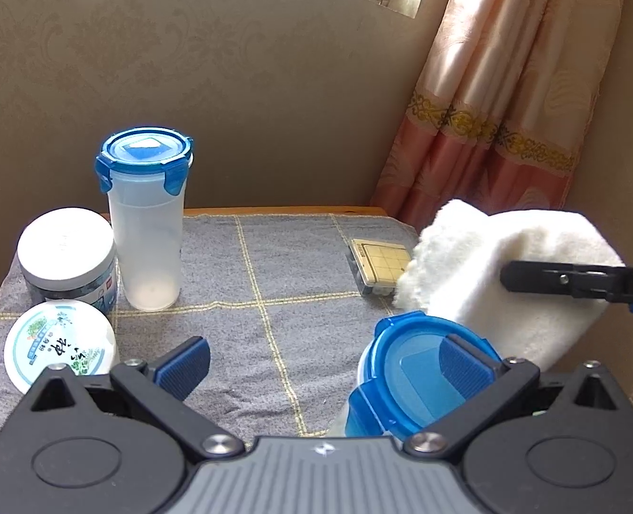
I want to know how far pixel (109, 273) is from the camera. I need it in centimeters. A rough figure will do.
28 cm.
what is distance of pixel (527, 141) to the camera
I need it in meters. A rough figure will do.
0.66 m.
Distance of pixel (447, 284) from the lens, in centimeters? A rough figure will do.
22 cm.
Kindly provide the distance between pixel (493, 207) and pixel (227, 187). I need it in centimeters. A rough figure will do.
60 cm.
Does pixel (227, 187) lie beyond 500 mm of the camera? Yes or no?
Yes.
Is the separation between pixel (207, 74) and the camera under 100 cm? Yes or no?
Yes.
